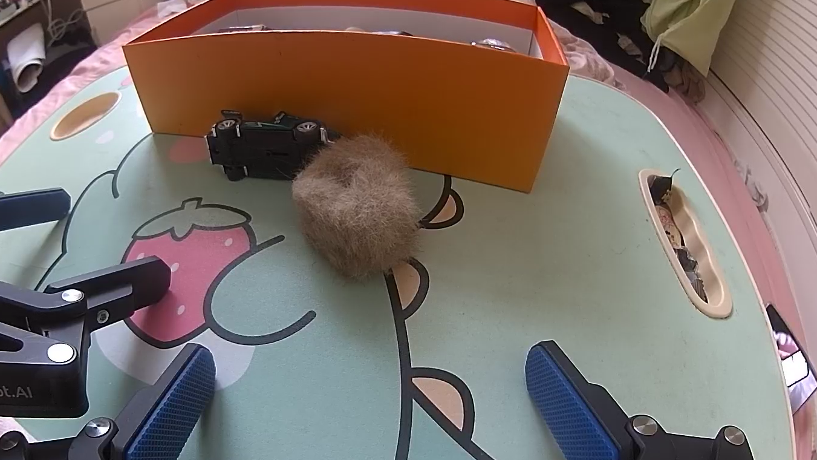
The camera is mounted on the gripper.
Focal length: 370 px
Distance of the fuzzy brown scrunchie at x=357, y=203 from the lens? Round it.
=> 5 in
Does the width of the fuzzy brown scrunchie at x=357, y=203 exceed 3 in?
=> no
